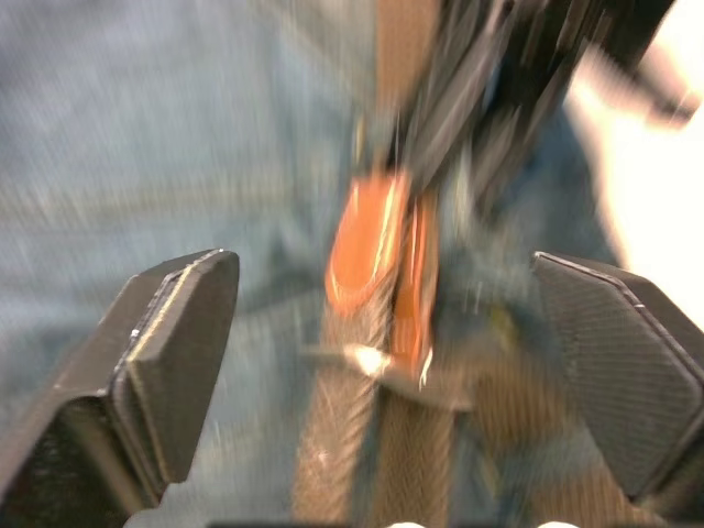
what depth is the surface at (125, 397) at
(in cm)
6.0 cm
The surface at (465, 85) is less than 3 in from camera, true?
No
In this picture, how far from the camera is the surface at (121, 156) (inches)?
7.5 in
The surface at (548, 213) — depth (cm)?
17.2 cm
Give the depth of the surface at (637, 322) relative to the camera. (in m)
0.071 m
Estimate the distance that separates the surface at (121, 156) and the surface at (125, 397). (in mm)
162 mm
